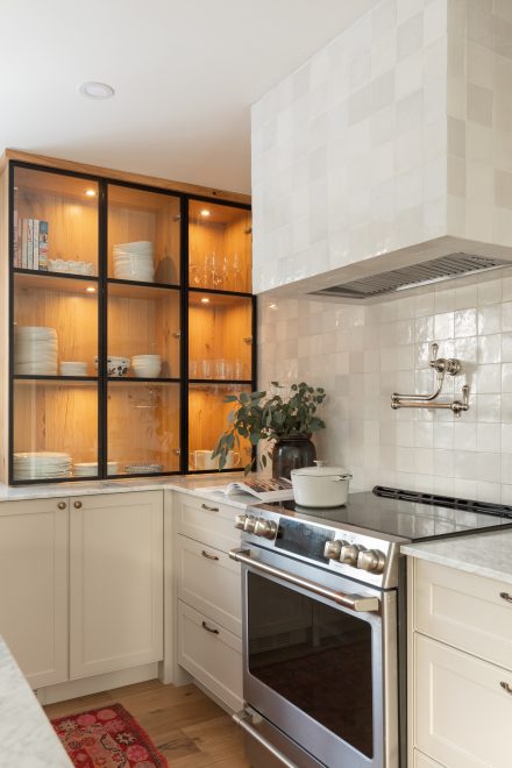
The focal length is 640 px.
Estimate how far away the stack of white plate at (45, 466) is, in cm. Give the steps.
Opposite edges: (13, 466), (72, 465)
Real span ≈ 27.6 cm
Apparent span = √((72 − 13)² + (466 − 465)²) = 59 px
Depth = focal length × real span ÷ apparent span = 640 × 27.6 ÷ 59 = 299.4 cm
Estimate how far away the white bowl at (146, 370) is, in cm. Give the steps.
Opposite edges: (132, 368), (161, 370)
Real span ≈ 15.0 cm
Apparent span = √((161 − 132)² + (370 − 368)²) = 29 px
Depth = focal length × real span ÷ apparent span = 640 × 15.0 ÷ 29 = 331.0 cm
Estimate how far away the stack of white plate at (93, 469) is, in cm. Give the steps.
Opposite edges: (73, 469), (118, 467)
Real span ≈ 22.0 cm
Apparent span = √((118 − 73)² + (469 − 467)²) = 45 px
Depth = focal length × real span ÷ apparent span = 640 × 22.0 ÷ 45 = 312.9 cm
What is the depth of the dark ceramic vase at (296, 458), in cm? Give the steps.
Opposite edges: (289, 435), (289, 479)
Real span ≈ 19.3 cm
Apparent span = 479 − 435 = 44 px
Depth = focal length × real span ÷ apparent span = 640 × 19.3 ÷ 44 = 280.7 cm
